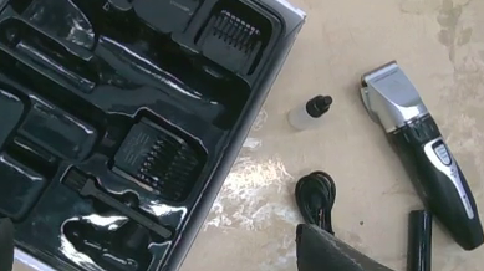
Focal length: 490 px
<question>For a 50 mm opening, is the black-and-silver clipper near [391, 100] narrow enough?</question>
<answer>yep</answer>
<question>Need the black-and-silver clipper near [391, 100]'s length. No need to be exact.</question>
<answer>about 179 mm</answer>
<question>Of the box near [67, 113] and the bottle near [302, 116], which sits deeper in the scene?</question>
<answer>the bottle</answer>
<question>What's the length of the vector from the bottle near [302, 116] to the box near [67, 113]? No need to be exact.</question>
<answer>about 209 mm</answer>
